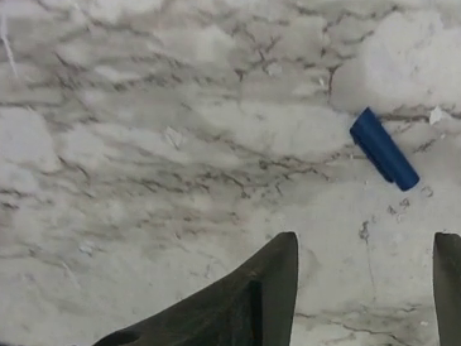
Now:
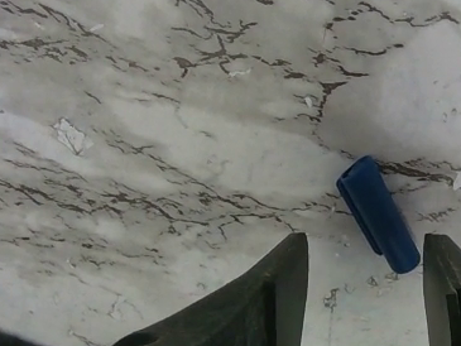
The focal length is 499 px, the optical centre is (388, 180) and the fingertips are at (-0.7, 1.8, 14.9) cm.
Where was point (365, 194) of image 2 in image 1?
[372, 139]
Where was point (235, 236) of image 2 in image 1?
[288, 191]
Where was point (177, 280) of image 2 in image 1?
[251, 236]
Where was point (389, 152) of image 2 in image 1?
[380, 105]
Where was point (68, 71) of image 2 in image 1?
[170, 92]
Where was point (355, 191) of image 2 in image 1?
[365, 138]
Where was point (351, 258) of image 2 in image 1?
[372, 193]
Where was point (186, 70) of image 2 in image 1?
[241, 76]
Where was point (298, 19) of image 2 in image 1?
[306, 29]
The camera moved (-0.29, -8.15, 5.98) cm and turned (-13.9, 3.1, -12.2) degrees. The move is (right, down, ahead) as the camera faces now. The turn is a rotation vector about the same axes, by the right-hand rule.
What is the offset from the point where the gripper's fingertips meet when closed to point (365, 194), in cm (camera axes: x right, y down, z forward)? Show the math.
In image 1: (372, 139)
Lens distortion: small
Corrected for the turn = (372, 139) rotated by (13.9, -3.1, 12.2) degrees = (366, 7)
Shift in y = 7 - 194 = -187 px
Pixels from centre = 7 - 180 = -173 px
Depth = (focal length * move down - pixels from centre * move ahead) / shift = (499 * (-8.15) - (-173) * 5.98) / (-187) = (-4066.85 - (-1034.54)) / (-187) = -3032.31 / (-187) = 16.2 cm
Right of the camera = (x - centre x) * depth / focal length = (365 - 388) * 16.2 / 499 = -0.7 cm
Down from the camera = (y - centre y) * depth / focal length = (194 - 180) * 16.2 / 499 = 0.5 cm
Offset = (right, down, depth) - fingertips = (-0.7, 0.5, 16.2) - (-0.7, 1.8, 14.9) = (0.0, -1.3, 1.3) cm
Between the fingers? no
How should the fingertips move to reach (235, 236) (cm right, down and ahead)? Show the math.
In image 1: (288, 191)
Lens distortion: small
Corrected for the turn = (288, 191) rotated by (13.9, -3.1, 12.2) degrees = (269, 43)
Shift in y = 43 - 236 = -193 px
Pixels from centre = 43 - 180 = -137 px
Depth = (focal length * move down - pixels from centre * move ahead) / shift = (499 * (-8.15) - (-137) * 5.98) / (-193) = (-4066.85 - (-819.26)) / (-193) = -3247.59 / (-193) = 16.8 cm
Right of the camera = (x - centre x) * depth / focal length = (235 - 388) * 16.8 / 499 = -5.2 cm
Down from the camera = (y - centre y) * depth / focal length = (236 - 180) * 16.8 / 499 = 1.9 cm
Offset = (right, down, depth) - fingertips = (-5.2, 1.9, 16.8) - (-0.7, 1.8, 14.9) = (-4.5, 0.1, 1.9) cm
Between the fingers? maybe
